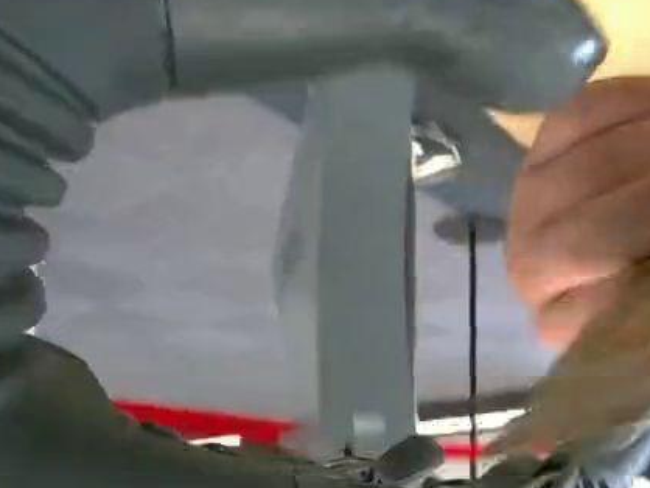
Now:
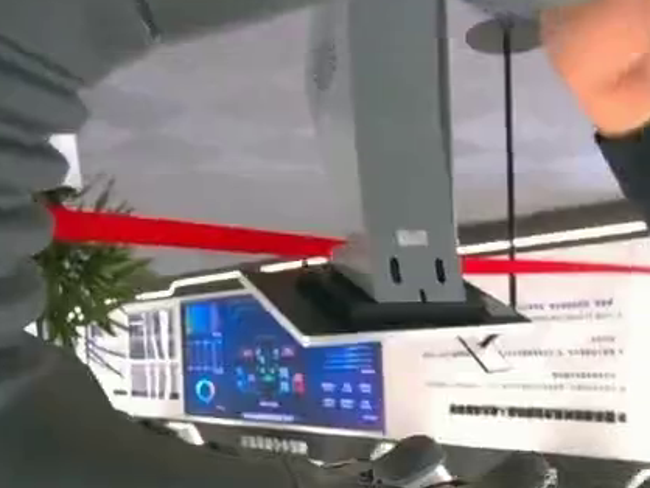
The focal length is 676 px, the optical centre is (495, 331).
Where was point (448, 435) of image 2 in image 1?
out of view
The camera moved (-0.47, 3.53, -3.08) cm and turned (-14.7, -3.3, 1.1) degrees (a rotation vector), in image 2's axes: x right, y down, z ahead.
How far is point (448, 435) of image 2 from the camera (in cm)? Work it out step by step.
In image 1: out of view, so can't triangulate
Estimated depth ≈ 705.6 cm
